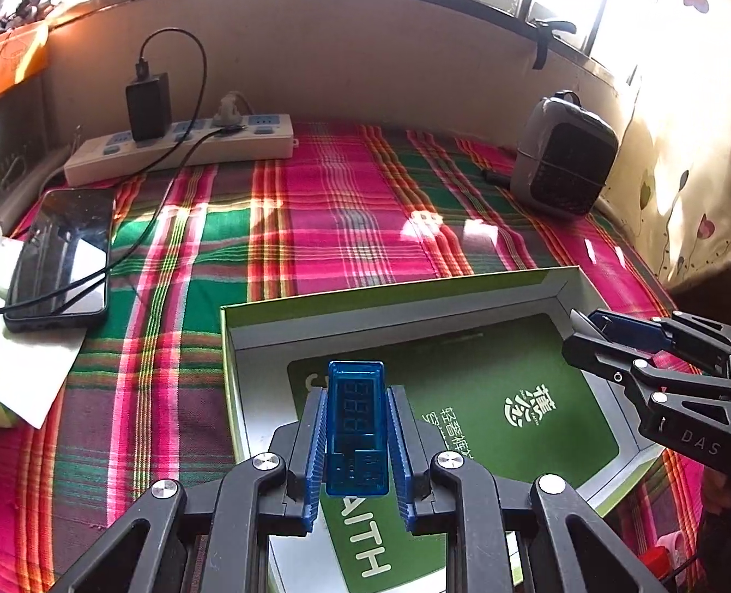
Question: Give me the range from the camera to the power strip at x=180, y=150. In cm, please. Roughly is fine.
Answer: Depth: 27 centimeters.

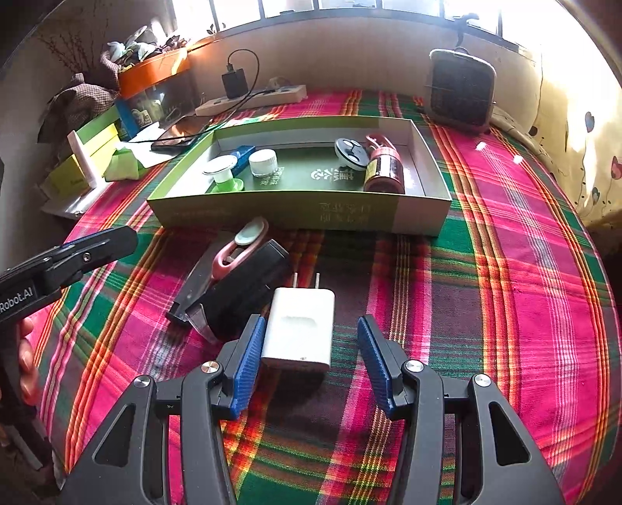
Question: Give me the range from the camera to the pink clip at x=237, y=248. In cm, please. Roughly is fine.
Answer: Depth: 15 centimeters.

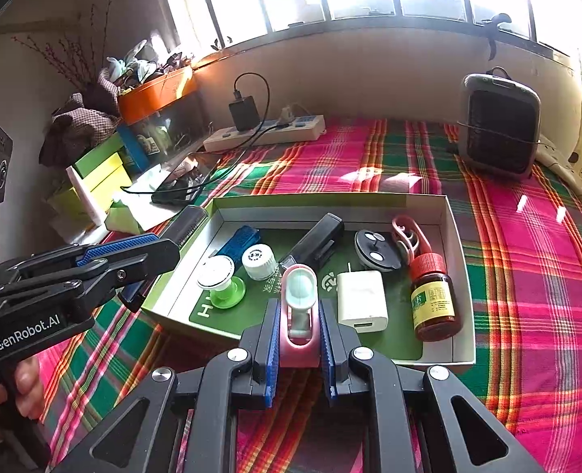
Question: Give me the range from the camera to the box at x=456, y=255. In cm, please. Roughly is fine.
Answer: Depth: 15 centimeters.

